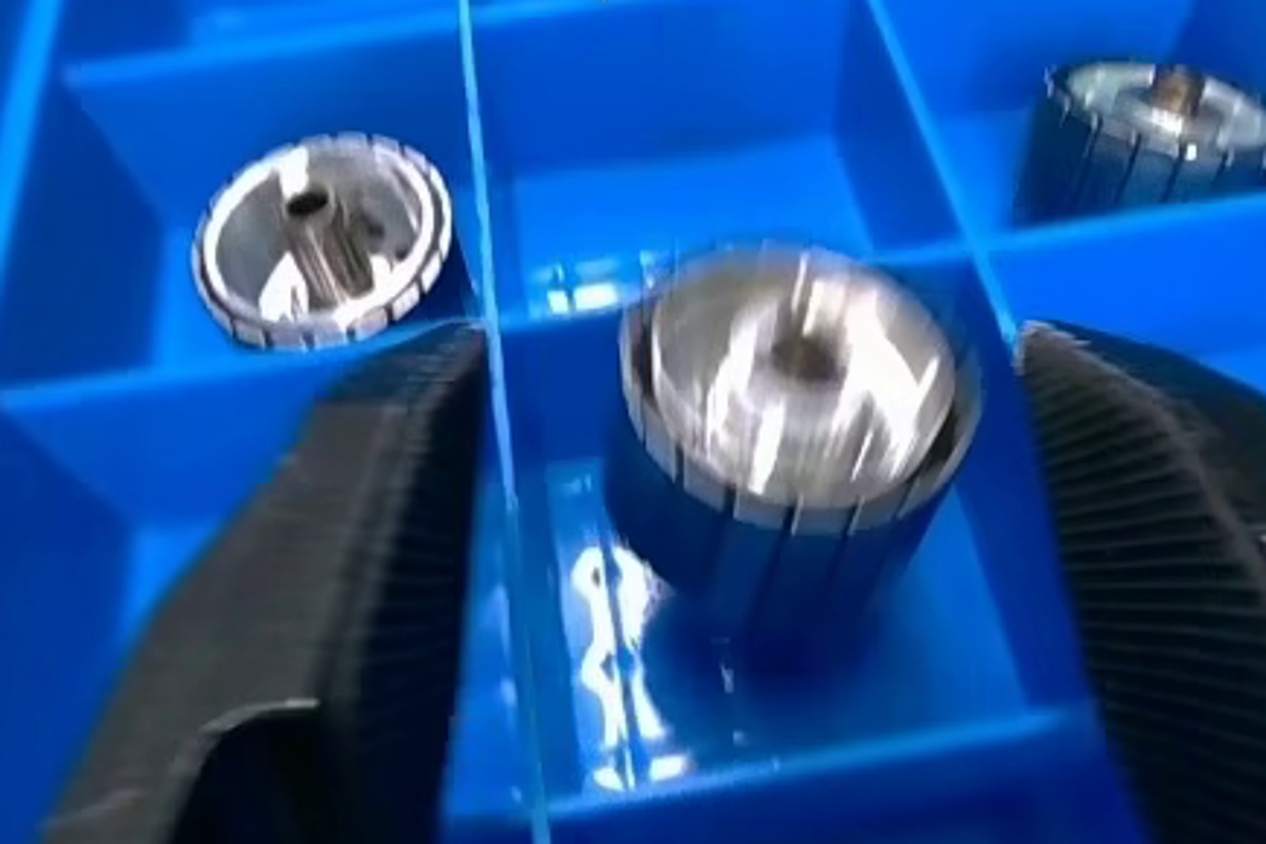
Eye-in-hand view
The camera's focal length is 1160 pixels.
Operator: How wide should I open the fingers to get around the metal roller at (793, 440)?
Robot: roughly 3.7 centimeters
